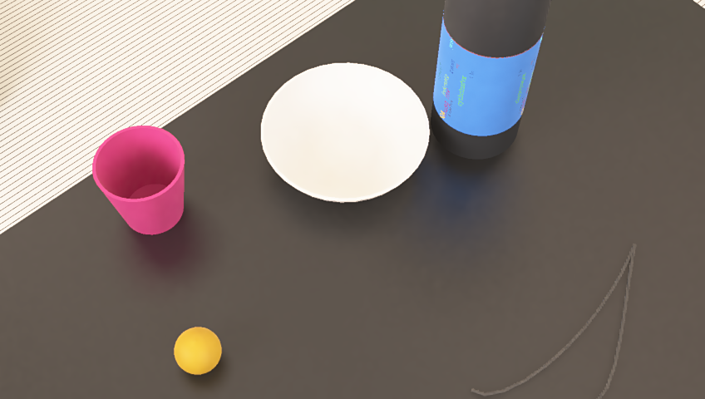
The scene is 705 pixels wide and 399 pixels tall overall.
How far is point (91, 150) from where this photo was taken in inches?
77.47

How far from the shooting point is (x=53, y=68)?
2.076 meters

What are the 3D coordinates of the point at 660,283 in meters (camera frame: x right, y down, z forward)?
(0.279, 0.076, 0.884)

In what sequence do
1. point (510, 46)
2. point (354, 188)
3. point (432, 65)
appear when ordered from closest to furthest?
point (510, 46)
point (354, 188)
point (432, 65)

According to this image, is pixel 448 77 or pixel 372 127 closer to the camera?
pixel 448 77

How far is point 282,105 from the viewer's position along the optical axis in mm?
950

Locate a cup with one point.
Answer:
(142, 175)

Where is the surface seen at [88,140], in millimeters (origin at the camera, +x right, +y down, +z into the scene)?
(-536, -119, 1979)

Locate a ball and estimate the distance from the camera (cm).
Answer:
(197,350), 80.8 cm

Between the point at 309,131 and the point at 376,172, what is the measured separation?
0.265 ft

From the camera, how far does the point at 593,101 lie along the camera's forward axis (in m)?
0.990

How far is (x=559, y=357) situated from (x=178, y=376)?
33.0 cm

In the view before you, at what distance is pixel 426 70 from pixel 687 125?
26.8 centimetres

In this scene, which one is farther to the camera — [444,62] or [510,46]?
[444,62]

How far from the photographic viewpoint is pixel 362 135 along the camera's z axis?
962 mm

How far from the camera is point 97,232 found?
0.910 m

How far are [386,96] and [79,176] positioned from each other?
3.707ft

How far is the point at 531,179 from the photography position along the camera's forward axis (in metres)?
0.941

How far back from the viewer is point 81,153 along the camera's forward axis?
1964mm
